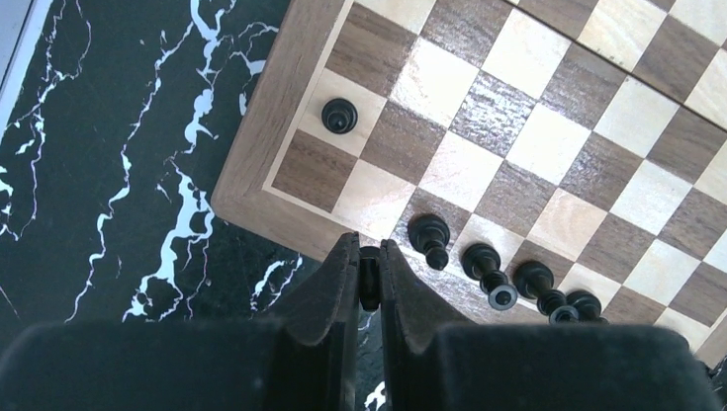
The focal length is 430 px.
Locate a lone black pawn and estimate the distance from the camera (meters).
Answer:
(338, 114), 0.179 meters

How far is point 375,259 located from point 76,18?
0.616 ft

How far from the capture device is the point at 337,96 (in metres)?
0.187

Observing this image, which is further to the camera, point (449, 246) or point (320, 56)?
point (449, 246)

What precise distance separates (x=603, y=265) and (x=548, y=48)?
0.369ft

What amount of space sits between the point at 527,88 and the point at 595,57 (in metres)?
0.032

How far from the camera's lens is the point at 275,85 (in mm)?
186

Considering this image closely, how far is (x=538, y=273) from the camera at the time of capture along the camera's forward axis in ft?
0.678

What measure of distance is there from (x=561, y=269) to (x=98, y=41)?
253 mm

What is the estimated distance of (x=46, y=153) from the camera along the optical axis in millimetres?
219

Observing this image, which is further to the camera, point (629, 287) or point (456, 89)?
point (629, 287)

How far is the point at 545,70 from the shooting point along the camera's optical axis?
18.4 cm

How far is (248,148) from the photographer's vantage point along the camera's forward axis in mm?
194

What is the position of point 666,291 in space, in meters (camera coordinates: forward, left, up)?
(0.220, -0.160, -0.046)

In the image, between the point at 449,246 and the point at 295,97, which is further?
the point at 449,246

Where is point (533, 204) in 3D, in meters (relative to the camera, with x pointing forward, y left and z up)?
(0.204, -0.082, 0.001)

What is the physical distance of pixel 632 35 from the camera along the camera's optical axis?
0.592 ft

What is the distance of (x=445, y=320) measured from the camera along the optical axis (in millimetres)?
79
